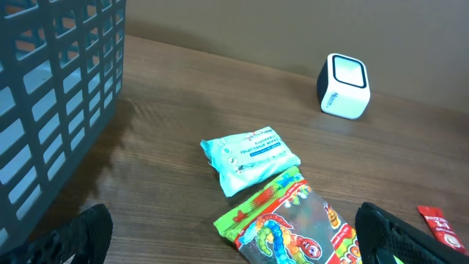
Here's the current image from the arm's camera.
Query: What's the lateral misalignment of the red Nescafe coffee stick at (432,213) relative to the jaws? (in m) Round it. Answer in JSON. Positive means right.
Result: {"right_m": 0.28}
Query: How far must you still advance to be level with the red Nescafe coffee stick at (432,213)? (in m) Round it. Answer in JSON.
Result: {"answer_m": 0.18}
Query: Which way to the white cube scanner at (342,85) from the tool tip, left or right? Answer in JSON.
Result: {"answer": "right"}
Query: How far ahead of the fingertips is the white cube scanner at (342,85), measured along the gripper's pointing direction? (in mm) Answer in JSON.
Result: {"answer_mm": 385}
